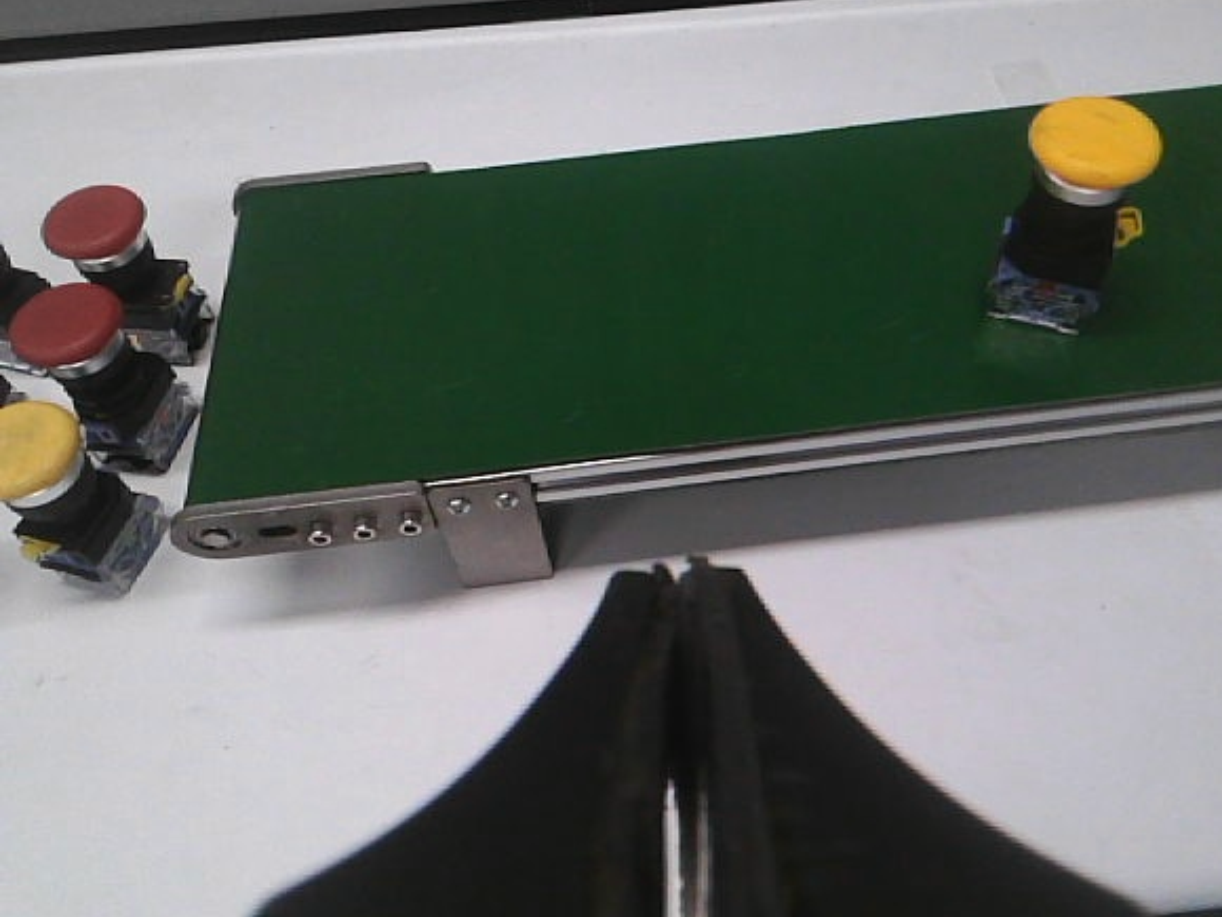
Suppose the image is mirrored so that its top and bottom trade places. Is the yellow button at pixel 1098,142 then on the left or right side?
right
Which side, right or left, should the arm veer to avoid clipping the red button at pixel 91,224?
right
If the centre marker had to be moved to sit on the yellow button at pixel 1098,142, should the marker go left or right?
right
